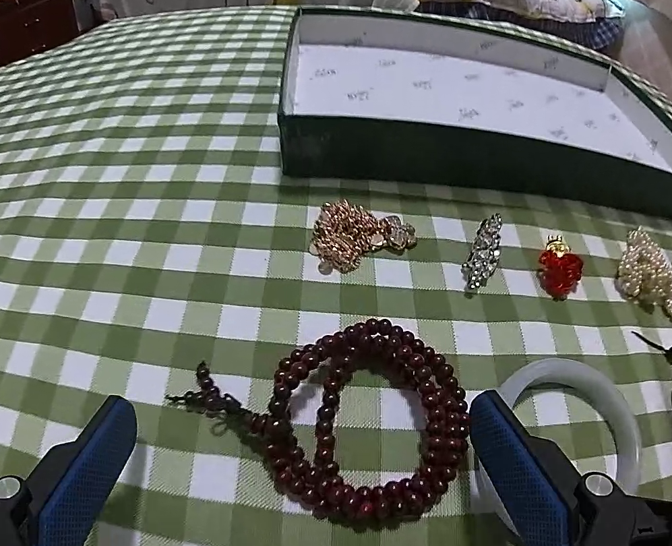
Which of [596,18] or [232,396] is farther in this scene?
[596,18]

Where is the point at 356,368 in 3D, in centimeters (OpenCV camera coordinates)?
(0.7, 3.2, 13.8)

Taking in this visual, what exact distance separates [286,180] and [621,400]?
181 millimetres

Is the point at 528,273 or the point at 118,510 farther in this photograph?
the point at 528,273

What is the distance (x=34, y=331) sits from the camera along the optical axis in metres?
0.133

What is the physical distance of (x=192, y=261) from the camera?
0.535ft

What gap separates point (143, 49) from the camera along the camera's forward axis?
33.1 centimetres

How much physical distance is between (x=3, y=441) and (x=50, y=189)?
0.146 m

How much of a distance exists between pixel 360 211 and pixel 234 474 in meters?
0.117

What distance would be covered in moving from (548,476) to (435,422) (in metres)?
0.048

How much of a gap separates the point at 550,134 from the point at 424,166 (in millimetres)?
139

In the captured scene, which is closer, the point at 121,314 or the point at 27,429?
the point at 27,429

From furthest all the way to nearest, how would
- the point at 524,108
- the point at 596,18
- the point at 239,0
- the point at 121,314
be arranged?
the point at 596,18
the point at 239,0
the point at 524,108
the point at 121,314

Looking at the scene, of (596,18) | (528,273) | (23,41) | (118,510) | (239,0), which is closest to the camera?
(118,510)

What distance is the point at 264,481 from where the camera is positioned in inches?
4.35

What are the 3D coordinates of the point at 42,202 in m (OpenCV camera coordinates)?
(-0.159, -0.040, 0.182)

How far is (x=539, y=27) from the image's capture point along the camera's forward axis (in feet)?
2.764

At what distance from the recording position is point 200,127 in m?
0.231

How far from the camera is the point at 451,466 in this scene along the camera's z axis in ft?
0.368

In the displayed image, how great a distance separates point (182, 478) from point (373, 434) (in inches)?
2.42

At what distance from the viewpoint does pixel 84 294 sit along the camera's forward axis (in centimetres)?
14.7

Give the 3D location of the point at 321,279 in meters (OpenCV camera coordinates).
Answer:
(-0.006, 0.003, 0.162)

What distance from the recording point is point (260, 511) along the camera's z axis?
10.4 cm
